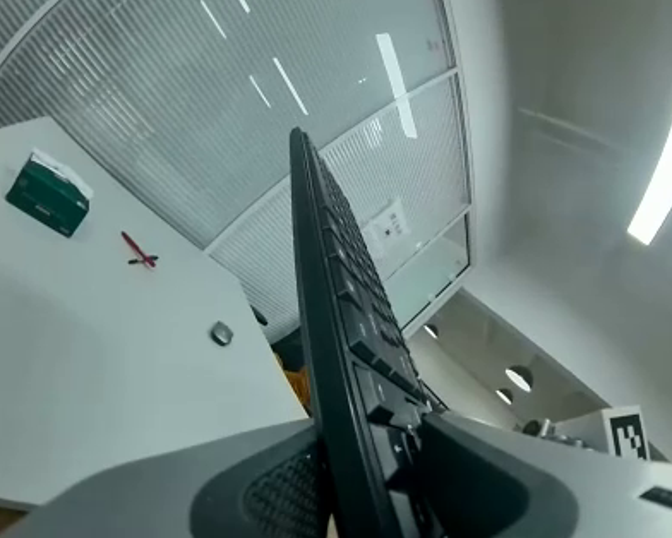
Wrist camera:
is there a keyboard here yes
